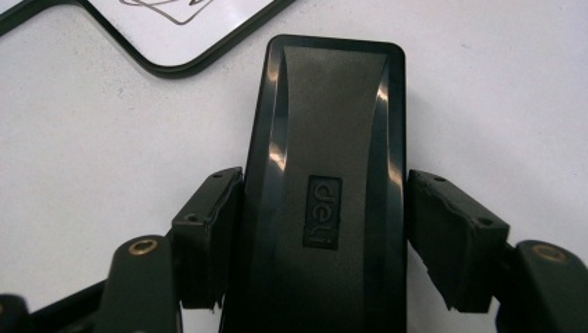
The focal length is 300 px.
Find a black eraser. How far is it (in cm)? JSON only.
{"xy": [326, 188], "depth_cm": 8.1}
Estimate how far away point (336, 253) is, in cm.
7.6
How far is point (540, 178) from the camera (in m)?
0.115
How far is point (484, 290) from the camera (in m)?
0.065
